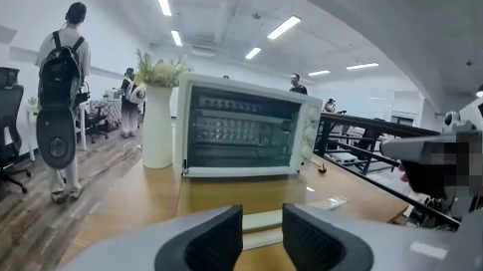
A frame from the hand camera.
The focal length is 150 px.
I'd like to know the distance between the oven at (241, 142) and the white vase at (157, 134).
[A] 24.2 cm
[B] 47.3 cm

[A]

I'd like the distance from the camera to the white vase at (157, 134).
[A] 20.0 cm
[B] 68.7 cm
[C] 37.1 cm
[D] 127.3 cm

[C]

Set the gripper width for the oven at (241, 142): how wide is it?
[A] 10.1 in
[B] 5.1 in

[A]

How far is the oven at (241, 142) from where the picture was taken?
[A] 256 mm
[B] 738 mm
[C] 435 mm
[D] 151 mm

[C]

